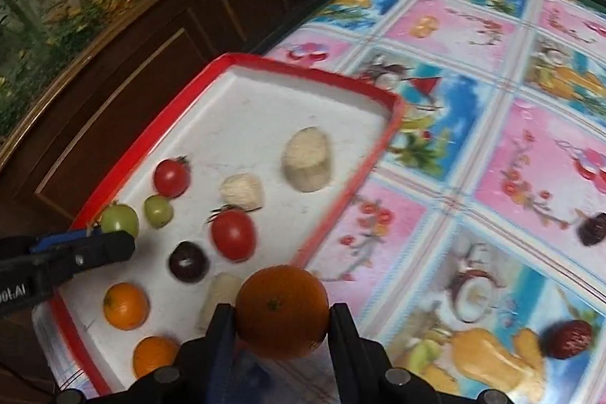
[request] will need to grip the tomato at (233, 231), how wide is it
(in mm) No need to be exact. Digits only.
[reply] 30
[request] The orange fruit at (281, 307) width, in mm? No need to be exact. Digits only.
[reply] 34
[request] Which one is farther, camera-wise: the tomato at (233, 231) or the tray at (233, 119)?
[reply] tray
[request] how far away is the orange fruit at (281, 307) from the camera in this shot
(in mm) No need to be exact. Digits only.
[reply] 117
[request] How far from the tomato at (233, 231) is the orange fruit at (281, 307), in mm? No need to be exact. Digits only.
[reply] 98
